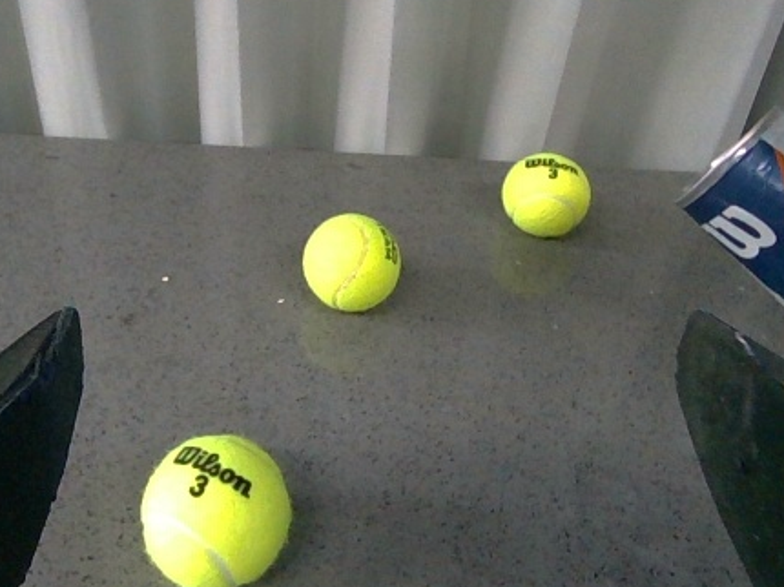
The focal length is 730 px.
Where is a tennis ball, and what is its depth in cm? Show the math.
Position in the image: (217, 505)
Opposite edges: (142, 524), (290, 503)
Span in pixels = sqrt((290 - 142)**2 + (524 - 503)**2) = 149 px
Real span ~ 6.6 cm
Distance from the camera = focal length * real span / span in pixels = 730 * 6.6 / 149 = 32.3 cm
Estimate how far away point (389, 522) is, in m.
0.372
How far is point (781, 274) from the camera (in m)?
0.297
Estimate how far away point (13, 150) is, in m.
0.677
